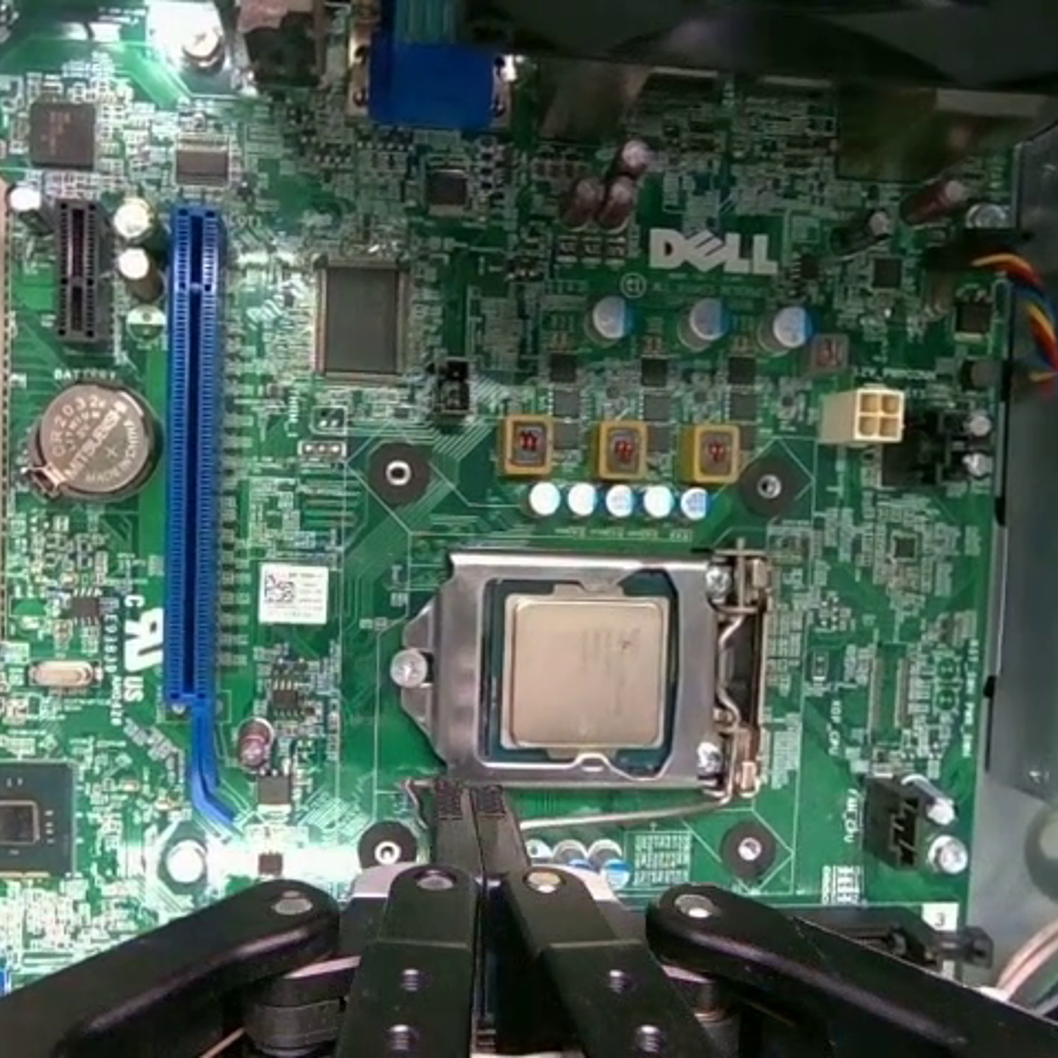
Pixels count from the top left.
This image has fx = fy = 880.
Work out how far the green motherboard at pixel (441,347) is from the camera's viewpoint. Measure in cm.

I'd estimate 17.0 cm.

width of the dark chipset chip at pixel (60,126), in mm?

Around 12 mm across.

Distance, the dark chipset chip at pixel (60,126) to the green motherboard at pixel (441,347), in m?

Estimated: 0.082 m.

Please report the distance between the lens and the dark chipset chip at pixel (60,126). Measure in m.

Close to 0.161 m.

